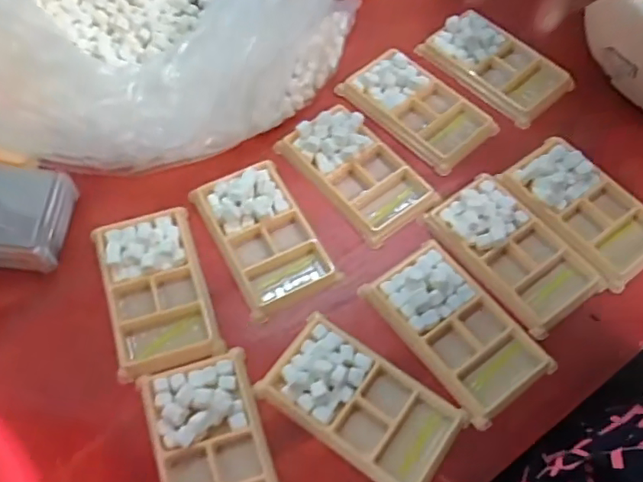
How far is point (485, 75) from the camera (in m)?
0.54
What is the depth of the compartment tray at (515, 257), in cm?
45.9
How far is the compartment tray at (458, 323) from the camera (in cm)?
43.0
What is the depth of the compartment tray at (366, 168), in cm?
50.2
